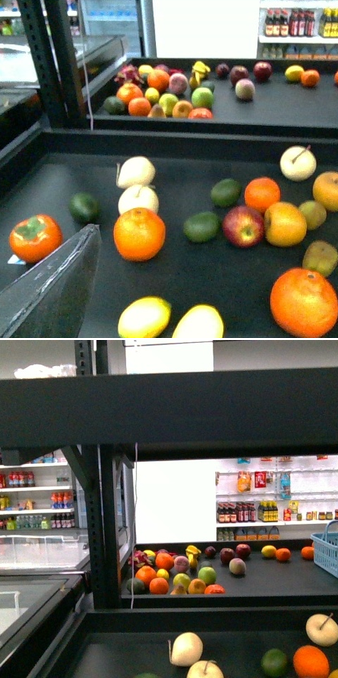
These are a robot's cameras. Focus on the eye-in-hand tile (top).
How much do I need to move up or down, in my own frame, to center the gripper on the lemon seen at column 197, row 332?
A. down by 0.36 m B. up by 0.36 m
A
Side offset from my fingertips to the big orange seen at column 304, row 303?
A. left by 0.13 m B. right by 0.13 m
B
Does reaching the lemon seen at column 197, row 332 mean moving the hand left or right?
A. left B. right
A
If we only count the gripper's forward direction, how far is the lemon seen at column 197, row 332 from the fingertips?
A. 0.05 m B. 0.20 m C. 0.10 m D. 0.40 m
B
